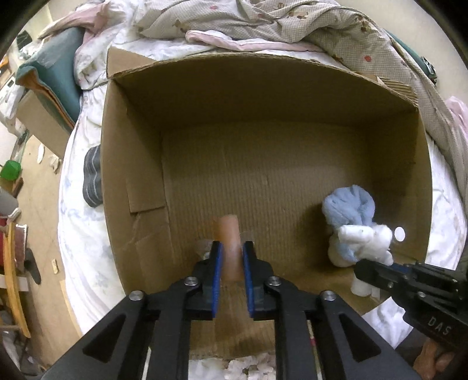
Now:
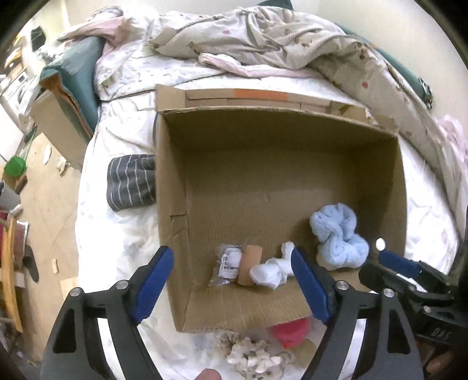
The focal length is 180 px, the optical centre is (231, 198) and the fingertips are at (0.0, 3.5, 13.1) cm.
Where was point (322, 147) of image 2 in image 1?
[330, 117]
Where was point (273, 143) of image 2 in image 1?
[270, 111]
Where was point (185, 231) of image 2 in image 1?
[165, 227]
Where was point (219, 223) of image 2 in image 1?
[207, 213]
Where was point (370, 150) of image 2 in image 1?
[386, 124]
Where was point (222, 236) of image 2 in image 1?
[210, 230]
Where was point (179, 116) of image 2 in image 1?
[135, 79]
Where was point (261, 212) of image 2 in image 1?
[259, 199]
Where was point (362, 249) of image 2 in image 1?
[382, 240]
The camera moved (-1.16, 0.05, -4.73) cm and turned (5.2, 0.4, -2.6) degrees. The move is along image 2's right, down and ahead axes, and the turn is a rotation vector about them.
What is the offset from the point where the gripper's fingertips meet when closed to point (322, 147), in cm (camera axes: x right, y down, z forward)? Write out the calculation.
Same point in image 1: (330, 117)
Lens distortion: too large to triangulate
Depth by eye ≈ 22.1 cm
Right of the camera ≈ 12.5 cm
Down from the camera ≈ -7.2 cm
From the fingertips = (right, down, depth) - fingertips = (12.5, -7.2, 22.1) - (0.0, 3.5, 13.1) = (12.5, -10.7, 9.0) cm
Between the fingers? no
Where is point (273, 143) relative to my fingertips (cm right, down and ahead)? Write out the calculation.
Same point in image 1: (270, 111)
Lens distortion: too large to triangulate
Depth by eye ≈ 21.0 cm
Right of the camera ≈ 5.2 cm
Down from the camera ≈ -6.9 cm
From the fingertips = (right, down, depth) - fingertips = (5.2, -6.9, 21.0) - (0.0, 3.5, 13.1) = (5.2, -10.4, 7.9) cm
Between the fingers? no
